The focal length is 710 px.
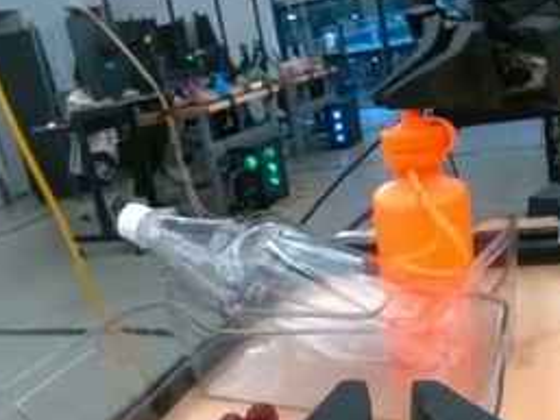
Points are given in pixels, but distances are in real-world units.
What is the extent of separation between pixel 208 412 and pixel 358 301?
0.490ft

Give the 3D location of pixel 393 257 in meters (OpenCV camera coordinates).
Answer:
(0.084, 0.036, 0.515)

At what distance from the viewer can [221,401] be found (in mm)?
549

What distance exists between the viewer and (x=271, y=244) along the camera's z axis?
538 mm

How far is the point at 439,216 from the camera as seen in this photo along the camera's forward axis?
503 millimetres

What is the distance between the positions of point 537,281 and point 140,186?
178.33 inches

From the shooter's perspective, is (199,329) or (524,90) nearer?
(524,90)

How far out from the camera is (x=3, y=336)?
3.65m

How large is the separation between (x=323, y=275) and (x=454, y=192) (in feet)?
0.37

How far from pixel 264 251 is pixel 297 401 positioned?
0.382ft

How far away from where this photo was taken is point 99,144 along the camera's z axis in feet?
16.39

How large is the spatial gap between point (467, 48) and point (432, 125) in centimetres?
6.2

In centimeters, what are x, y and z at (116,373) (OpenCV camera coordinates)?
(-11.3, 11.4, 48.9)

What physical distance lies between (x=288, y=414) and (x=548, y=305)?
26.6 cm

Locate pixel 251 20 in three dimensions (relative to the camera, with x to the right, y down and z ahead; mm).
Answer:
(-212, -1477, 5741)

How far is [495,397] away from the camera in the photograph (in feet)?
1.55

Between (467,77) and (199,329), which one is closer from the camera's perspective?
(467,77)

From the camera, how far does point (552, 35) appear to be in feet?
1.52

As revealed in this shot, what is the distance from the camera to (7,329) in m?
3.65

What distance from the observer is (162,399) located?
0.54m
